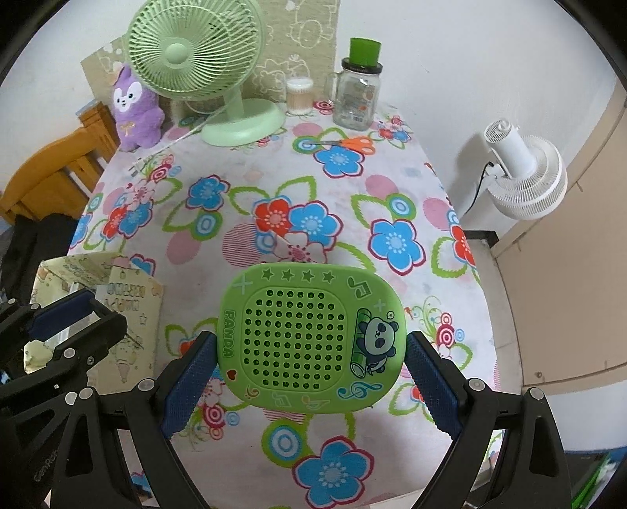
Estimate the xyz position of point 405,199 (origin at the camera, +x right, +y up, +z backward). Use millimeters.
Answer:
(145, 105, -341)

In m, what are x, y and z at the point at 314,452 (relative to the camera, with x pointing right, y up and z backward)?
(0.003, -0.193, -0.199)

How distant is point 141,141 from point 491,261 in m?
1.643

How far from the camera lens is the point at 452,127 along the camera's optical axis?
0.534 metres

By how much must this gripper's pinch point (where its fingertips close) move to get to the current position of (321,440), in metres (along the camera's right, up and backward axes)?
(0.009, -0.144, -0.076)

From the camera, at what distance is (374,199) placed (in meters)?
0.337

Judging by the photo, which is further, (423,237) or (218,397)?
(423,237)

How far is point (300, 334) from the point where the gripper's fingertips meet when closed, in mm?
21

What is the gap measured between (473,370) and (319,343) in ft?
0.838

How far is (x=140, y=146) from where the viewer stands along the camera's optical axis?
412 millimetres

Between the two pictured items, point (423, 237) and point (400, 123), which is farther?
point (400, 123)

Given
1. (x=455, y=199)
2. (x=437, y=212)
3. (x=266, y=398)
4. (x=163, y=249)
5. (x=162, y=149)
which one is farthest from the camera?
(x=455, y=199)

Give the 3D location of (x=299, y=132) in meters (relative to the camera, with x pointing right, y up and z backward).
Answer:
(-0.023, 0.258, -0.406)

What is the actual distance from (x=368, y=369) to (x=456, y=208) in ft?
2.526

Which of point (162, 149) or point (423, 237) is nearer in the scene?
point (423, 237)

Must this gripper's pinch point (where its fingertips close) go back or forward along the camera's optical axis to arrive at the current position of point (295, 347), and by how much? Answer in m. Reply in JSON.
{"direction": "back", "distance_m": 0.022}

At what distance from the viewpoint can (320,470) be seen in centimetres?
19.0

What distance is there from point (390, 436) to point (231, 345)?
21.7 centimetres

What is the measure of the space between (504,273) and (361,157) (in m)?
1.250

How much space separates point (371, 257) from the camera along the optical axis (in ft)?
0.972

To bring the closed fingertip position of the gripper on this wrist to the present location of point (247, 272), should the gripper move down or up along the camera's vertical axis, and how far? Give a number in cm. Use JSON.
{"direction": "up", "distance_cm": 3.4}

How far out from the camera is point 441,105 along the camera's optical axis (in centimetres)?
47.2

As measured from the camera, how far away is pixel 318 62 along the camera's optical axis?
38.1 cm

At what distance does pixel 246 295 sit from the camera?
112mm

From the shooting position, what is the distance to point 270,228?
30.7cm

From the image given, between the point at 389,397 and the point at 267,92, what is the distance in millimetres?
618

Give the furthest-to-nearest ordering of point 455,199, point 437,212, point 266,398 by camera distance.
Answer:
1. point 455,199
2. point 437,212
3. point 266,398
